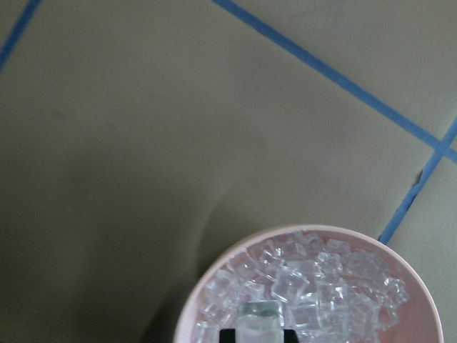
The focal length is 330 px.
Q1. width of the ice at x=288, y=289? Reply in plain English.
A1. The span of the ice at x=288, y=289 from edge to edge is 0.024 m.

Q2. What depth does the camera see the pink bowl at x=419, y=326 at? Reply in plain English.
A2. The range from the camera to the pink bowl at x=419, y=326 is 0.258 m.

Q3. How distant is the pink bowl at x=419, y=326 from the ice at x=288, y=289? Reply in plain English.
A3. As the crow flies, the ice at x=288, y=289 to the pink bowl at x=419, y=326 is 0.106 m.

